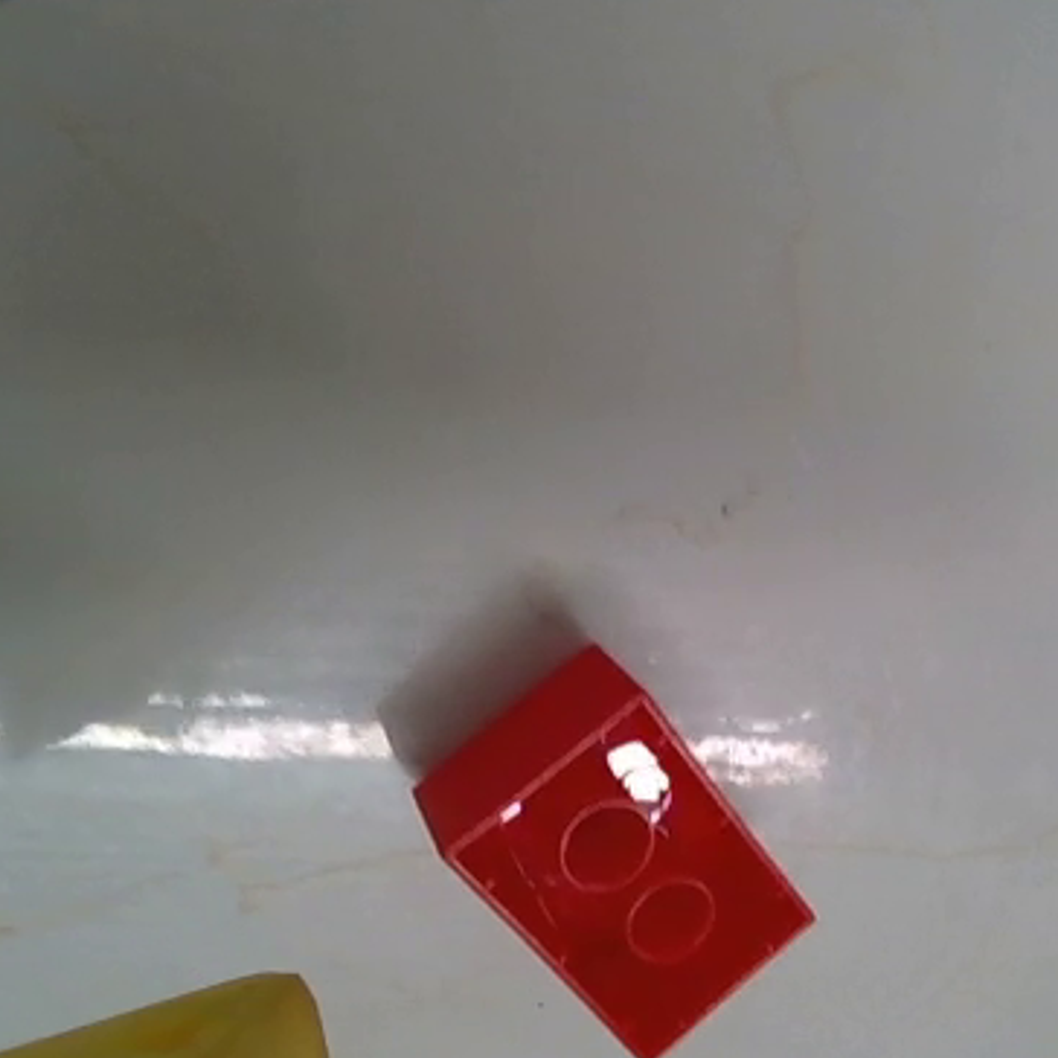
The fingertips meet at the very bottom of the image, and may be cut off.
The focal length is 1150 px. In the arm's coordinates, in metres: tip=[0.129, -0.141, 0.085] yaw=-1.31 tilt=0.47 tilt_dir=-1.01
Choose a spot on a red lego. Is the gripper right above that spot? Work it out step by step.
Red lego: pixel (582, 818)
Where the gripper would land: (526, 778)
Error right in the picture: about 0.007 m
Error up in the picture: about -0.006 m
Picture right, in the arm's axes = (cos(yaw), sin(yaw)) = (cos(-1.31), sin(-1.31)) = (0.258, -0.966)
Picture up, in the arm's axes = (-sin(yaw), cos(yaw)) = (0.966, 0.258)
Move = error right * picture right + error up * picture up = 0.007 * (0.258, -0.966) + (-0.006) * (0.966, 0.258) = (-0.004, -0.008) m
Target = tip + move = (0.129, -0.141) + (-0.004, -0.008) = (0.125, -0.149) m
Length of the move = sqrt((-0.004)^2 + (-0.008)^2) = 0.009 m
Lined up (within 0.02 m)? 0.009 < 0.02, so yes
